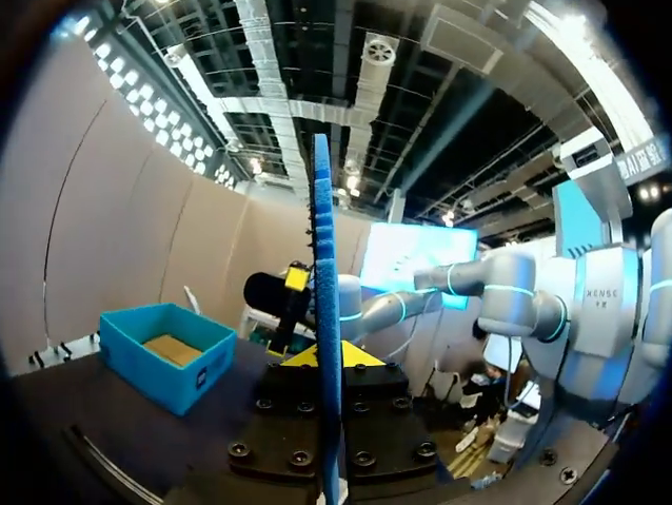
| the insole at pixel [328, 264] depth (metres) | 0.07 |
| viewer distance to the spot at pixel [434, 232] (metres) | 1.80 |
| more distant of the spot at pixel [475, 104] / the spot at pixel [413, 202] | spot at pixel [413, 202] |
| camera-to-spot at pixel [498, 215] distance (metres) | 5.91 |
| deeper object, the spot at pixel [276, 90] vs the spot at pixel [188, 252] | spot at pixel [276, 90] |
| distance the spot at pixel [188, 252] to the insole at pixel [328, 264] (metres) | 2.67 |
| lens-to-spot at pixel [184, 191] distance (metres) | 1.98 |
